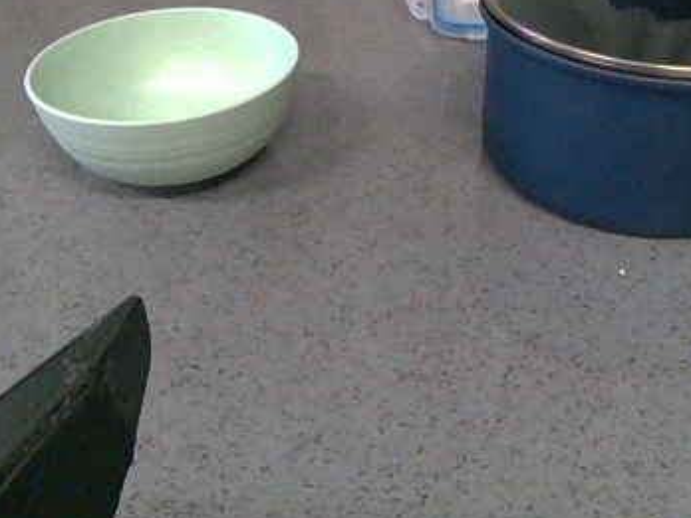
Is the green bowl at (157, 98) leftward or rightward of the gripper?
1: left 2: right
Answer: 1
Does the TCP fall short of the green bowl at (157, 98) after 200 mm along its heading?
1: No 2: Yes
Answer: 2
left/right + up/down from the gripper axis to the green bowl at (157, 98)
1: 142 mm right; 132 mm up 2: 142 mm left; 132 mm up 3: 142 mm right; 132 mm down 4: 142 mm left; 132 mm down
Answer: 4
